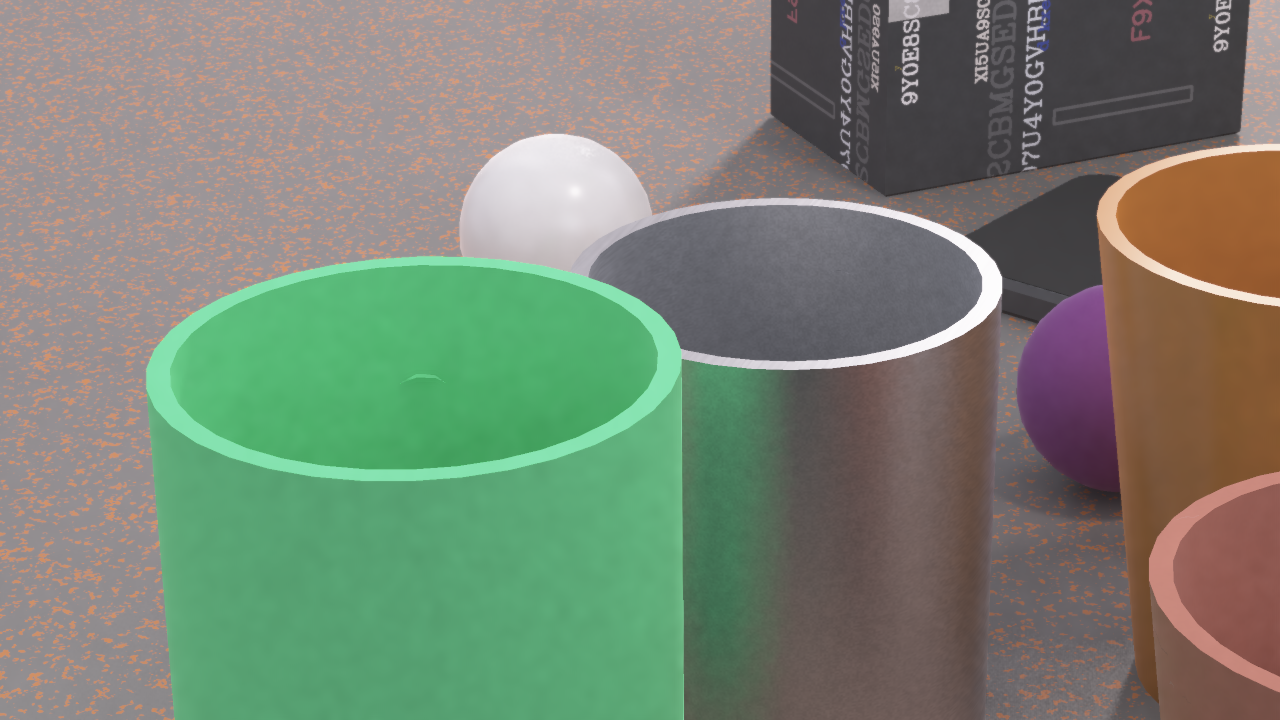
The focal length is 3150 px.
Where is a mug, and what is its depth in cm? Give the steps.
Position in the image: (428, 550)
Edge pixels: (155, 488), (681, 488)
Apparent size = 681 - 155 = 526 px
Real size ≈ 6.6 cm
Depth = focal length × real size / apparent size = 3150 × 6.6 / 526 = 39.5 cm
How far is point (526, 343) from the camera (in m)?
0.43
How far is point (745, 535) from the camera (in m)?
0.47
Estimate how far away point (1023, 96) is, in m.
0.74
